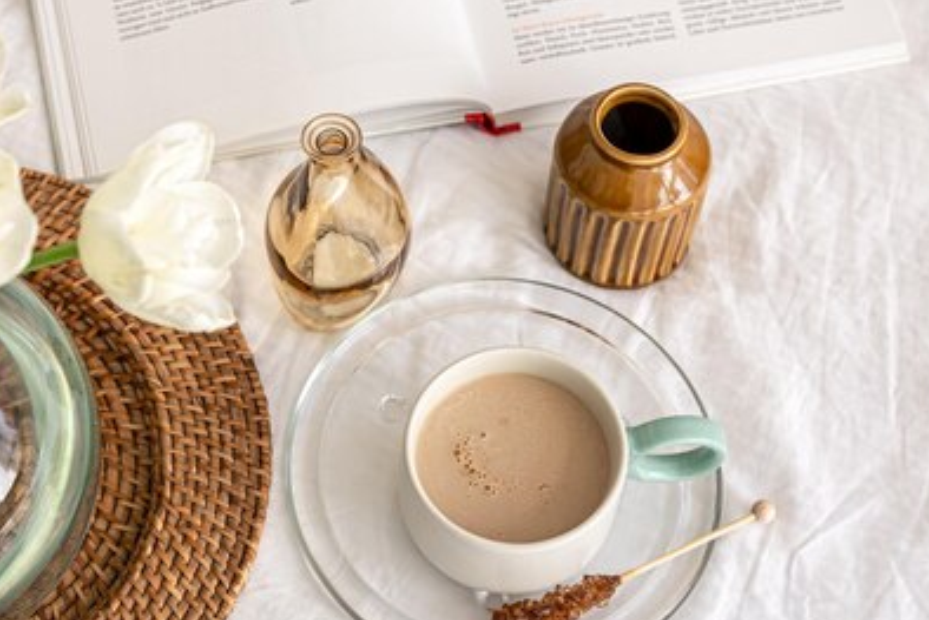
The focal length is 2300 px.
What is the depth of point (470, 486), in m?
0.92
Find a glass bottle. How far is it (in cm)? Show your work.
Location: (335, 227)
Edge pixels: (331, 328), (340, 114)
Span in the image = sqrt((340 - 331)**2 + (328 - 114)**2) = 214 px
Physical span ~ 9.3 cm
Distance = focal length * physical span / span in the image = 2300 * 9.3 / 214 = 100.0 cm
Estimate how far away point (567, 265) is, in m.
1.02
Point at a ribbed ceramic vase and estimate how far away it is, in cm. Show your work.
Location: (626, 187)
Edge pixels: (604, 286), (649, 86)
Span in the image = sqrt((649 - 604)**2 + (286 - 86)**2) = 205 px
Physical span ~ 8.6 cm
Distance = focal length * physical span / span in the image = 2300 * 8.6 / 205 = 96.5 cm
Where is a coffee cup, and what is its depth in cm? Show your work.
Location: (614, 465)
Edge pixels: (406, 519), (713, 420)
Span in the image = sqrt((713 - 406)**2 + (519 - 420)**2) = 323 px
Physical span ~ 12.7 cm
Distance = focal length * physical span / span in the image = 2300 * 12.7 / 323 = 90.4 cm
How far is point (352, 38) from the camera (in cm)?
106.9
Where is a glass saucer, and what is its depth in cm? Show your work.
Location: (373, 449)
Edge pixels: (293, 420), (708, 548)
Span in the image = sqrt((708 - 293)**2 + (548 - 420)**2) = 434 px
Physical span ~ 18.3 cm
Distance = focal length * physical span / span in the image = 2300 * 18.3 / 434 = 97.0 cm
